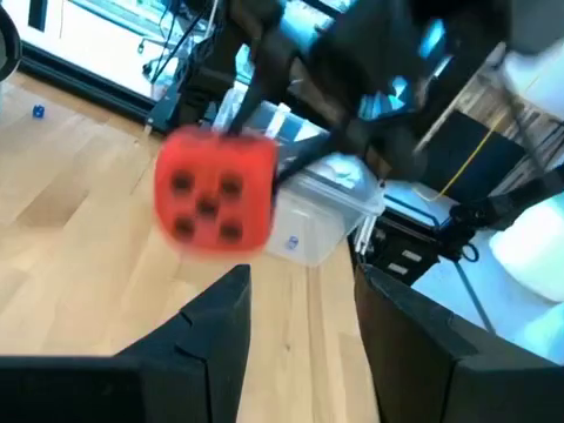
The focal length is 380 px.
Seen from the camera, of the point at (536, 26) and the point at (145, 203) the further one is the point at (145, 203).
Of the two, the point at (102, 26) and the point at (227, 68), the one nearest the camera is the point at (227, 68).
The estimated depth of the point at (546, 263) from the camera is 122.7 in.
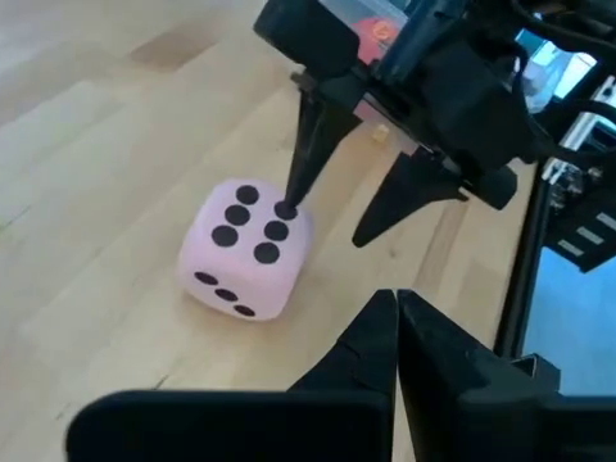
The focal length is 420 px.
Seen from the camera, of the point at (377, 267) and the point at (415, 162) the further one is the point at (377, 267).
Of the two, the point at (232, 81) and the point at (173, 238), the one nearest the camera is the point at (173, 238).
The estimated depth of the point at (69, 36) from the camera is 17.9 in.
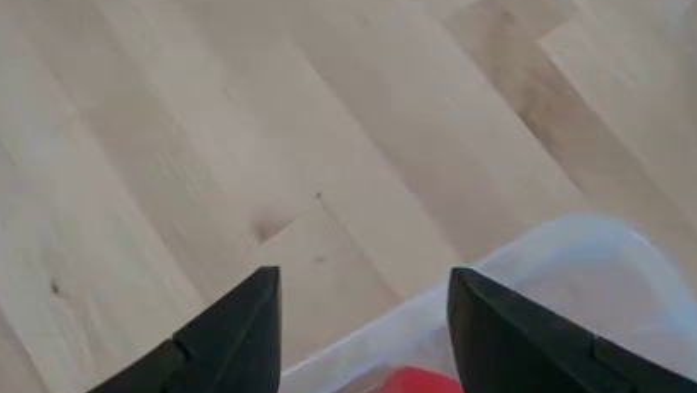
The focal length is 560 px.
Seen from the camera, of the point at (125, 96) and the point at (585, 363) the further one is the point at (125, 96).
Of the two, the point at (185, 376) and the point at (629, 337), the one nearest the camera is the point at (185, 376).
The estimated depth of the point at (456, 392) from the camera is 9.6 in.
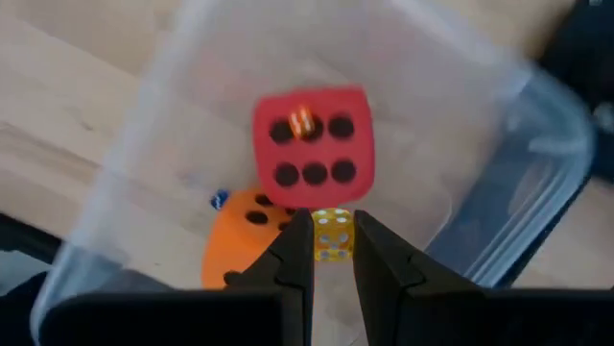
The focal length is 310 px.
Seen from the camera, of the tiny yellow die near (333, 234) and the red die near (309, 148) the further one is the red die.
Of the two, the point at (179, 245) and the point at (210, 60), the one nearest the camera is the point at (210, 60).
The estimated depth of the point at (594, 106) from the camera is 8.9 in.
